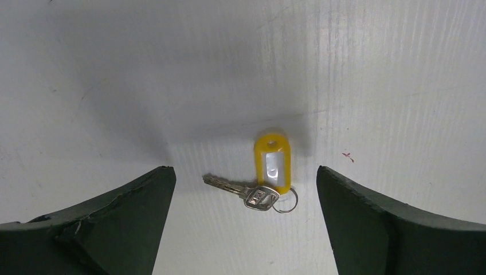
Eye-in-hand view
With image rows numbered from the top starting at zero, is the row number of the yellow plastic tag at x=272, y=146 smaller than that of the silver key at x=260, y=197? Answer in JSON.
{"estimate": "yes"}
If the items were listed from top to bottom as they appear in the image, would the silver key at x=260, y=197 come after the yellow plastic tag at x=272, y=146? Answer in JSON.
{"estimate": "yes"}
